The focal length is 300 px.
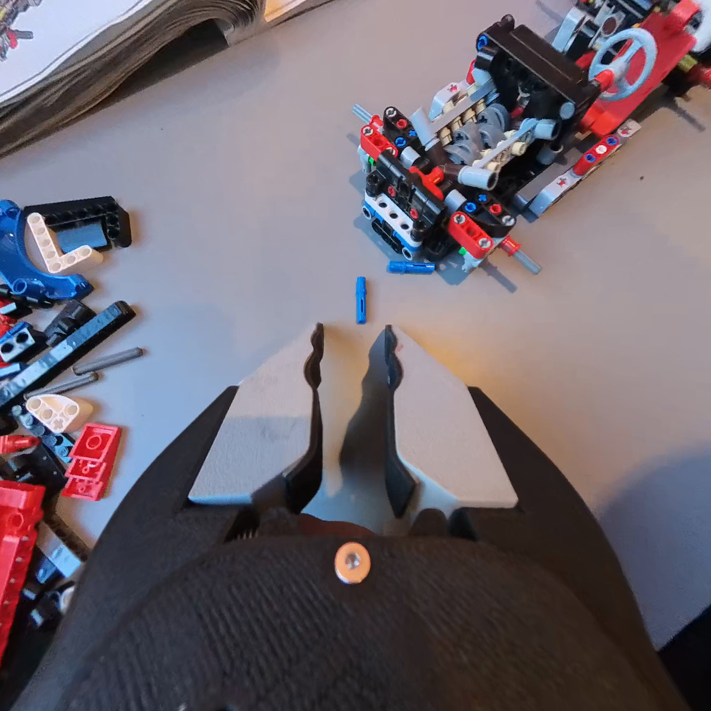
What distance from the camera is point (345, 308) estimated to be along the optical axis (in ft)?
0.517

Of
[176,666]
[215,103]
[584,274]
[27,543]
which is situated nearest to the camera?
[176,666]

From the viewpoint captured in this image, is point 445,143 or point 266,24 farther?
point 266,24

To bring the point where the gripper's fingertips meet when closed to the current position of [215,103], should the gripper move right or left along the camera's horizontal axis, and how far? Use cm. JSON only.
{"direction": "left", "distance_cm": 8.6}

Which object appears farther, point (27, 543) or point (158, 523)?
point (27, 543)

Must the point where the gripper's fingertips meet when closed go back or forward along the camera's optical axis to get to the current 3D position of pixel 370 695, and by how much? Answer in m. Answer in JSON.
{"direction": "back", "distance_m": 0.115}

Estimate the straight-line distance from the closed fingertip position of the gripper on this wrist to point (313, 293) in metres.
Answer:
0.030

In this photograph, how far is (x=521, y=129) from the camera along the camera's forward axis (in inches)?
5.30

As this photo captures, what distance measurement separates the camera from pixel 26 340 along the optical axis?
5.90 inches

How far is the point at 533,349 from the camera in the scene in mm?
153

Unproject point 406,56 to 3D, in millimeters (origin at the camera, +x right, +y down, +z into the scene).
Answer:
(32, -191, 190)

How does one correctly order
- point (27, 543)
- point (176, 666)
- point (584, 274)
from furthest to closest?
1. point (584, 274)
2. point (27, 543)
3. point (176, 666)

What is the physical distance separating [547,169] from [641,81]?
0.041 metres

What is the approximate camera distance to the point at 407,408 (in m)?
0.086

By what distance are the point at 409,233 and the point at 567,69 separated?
0.285 ft

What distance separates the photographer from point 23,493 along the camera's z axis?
4.93 inches

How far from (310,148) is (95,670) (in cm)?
21.5

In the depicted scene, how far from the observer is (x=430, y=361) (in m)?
0.106

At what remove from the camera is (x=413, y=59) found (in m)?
0.190

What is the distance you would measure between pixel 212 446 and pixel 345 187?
15.7 cm

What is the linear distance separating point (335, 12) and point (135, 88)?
5.43 inches

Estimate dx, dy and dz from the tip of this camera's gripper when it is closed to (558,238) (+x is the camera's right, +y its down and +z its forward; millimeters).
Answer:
(113, -50, 12)

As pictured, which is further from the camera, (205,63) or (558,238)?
(205,63)

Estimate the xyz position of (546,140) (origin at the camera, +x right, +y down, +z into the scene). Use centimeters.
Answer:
(9.6, -10.8, 15.0)

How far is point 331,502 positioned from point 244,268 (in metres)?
0.128

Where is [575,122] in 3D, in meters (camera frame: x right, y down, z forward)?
(0.096, -0.102, 0.131)

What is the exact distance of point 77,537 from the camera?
0.136m
